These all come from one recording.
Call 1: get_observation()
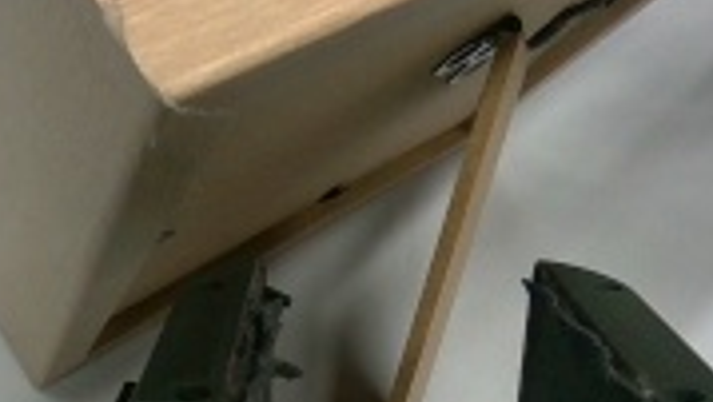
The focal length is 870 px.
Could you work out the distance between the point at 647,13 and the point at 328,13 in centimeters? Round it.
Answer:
23
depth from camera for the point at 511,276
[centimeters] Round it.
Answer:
19
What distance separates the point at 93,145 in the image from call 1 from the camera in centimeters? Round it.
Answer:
6
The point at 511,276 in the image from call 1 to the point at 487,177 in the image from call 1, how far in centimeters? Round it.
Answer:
7
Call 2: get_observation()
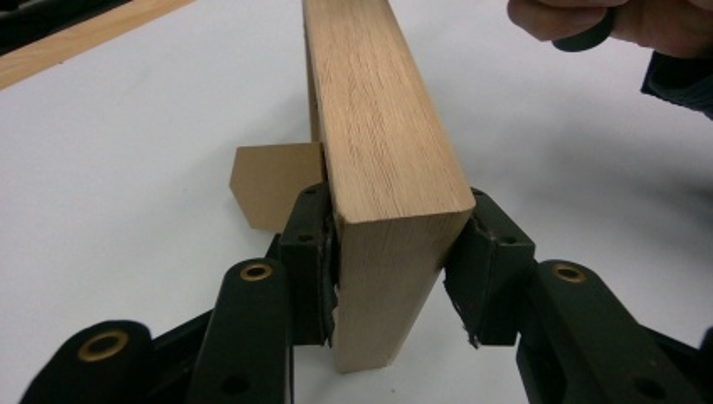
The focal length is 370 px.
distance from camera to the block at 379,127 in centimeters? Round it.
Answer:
8
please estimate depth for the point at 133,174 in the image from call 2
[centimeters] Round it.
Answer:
23
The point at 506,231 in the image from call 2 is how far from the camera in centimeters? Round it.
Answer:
7
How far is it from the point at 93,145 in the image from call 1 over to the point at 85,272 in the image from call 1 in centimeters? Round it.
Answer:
3
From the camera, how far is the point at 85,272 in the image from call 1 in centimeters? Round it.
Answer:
9
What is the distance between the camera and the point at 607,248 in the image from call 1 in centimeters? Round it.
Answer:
20
